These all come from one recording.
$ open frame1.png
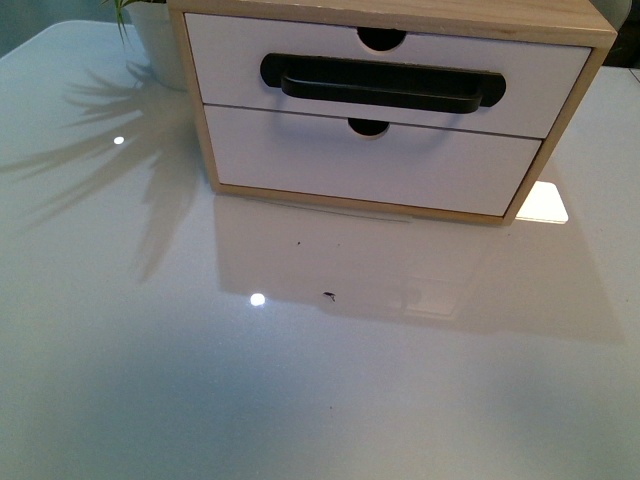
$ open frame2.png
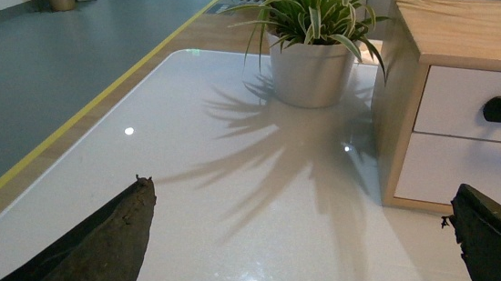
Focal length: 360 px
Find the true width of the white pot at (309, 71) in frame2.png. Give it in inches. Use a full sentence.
The physical width of the white pot at (309, 71) in frame2.png comes out to 5.5 in.
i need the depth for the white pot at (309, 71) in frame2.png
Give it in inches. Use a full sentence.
The white pot at (309, 71) in frame2.png sits 24.8 in from the camera.
